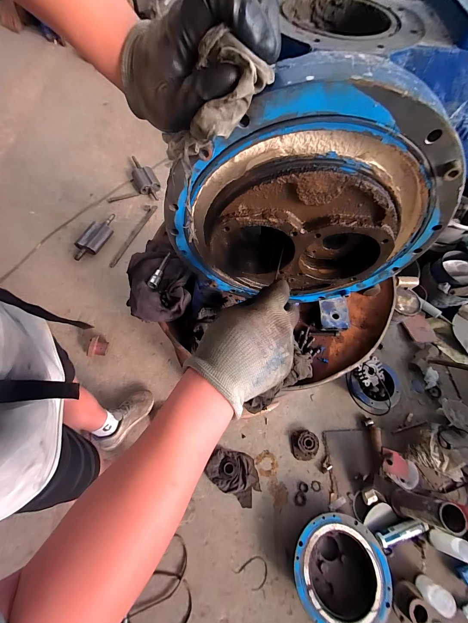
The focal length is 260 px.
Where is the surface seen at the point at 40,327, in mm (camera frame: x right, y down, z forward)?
(-465, 39, 619)

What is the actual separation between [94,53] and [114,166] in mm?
2218

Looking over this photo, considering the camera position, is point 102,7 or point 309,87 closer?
point 309,87

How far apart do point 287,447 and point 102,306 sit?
51.75 inches

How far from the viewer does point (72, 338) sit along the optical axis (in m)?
1.43

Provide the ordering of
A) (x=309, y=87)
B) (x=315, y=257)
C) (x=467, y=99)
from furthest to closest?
(x=315, y=257) > (x=467, y=99) > (x=309, y=87)

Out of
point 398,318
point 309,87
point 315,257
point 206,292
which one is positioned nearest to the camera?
point 309,87

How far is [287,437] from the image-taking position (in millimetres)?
1340

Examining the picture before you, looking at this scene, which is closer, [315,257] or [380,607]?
[315,257]

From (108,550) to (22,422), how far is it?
0.33 m

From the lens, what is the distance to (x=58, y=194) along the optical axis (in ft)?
6.41

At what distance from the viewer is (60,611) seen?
7.06 inches

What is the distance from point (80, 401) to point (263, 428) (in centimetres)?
86.8

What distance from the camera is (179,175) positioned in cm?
28.0

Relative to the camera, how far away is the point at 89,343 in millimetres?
1399

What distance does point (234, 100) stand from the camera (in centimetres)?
19.9

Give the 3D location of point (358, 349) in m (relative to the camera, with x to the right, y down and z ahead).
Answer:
(0.264, 0.081, 0.544)

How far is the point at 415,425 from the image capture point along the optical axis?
141.1cm

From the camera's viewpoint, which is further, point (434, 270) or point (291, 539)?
point (434, 270)

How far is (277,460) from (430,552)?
0.86 metres

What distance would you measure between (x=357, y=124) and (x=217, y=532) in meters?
1.53

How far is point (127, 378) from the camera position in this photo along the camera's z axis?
1.40 metres

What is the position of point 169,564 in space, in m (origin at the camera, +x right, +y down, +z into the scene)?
(-0.285, 1.115, 1.134)
